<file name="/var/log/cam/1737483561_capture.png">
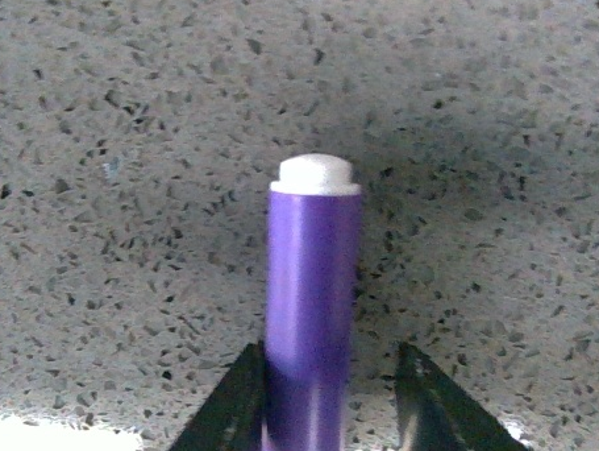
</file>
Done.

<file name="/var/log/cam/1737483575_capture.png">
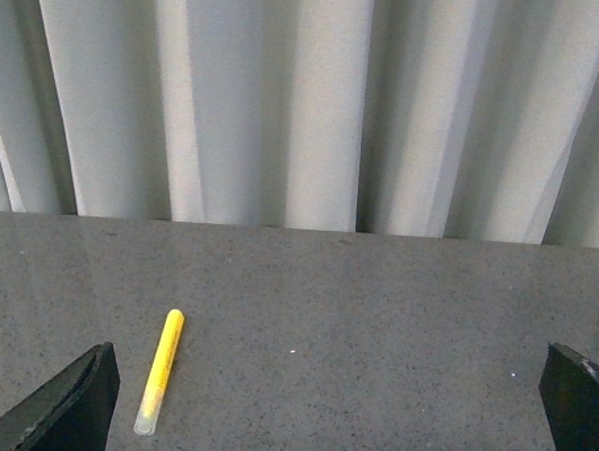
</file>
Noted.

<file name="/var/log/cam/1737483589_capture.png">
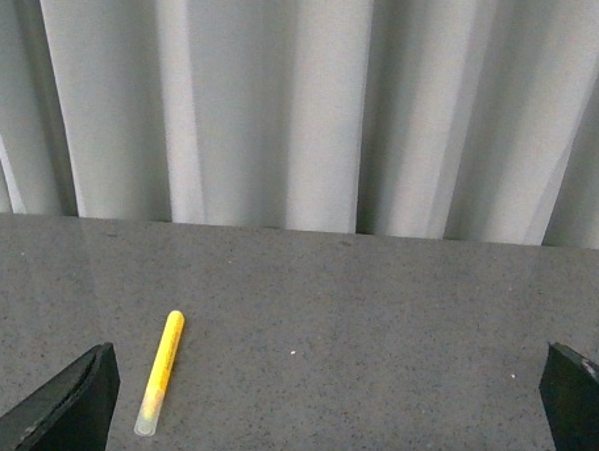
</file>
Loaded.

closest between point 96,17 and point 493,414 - Point 493,414
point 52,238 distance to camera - 24.6 inches
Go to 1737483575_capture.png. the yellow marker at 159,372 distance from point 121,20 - 15.2 inches
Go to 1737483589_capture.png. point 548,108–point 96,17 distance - 19.7 inches
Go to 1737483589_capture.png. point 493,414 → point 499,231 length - 12.3 inches
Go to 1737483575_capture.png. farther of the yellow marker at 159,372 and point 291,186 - Point 291,186
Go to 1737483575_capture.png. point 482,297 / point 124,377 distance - 14.7 inches
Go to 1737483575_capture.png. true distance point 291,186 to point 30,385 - 14.6 inches
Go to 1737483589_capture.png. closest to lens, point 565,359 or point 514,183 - Point 565,359
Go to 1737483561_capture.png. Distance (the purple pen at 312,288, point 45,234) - 2.1 inches
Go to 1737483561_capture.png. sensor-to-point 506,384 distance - 4.2 inches
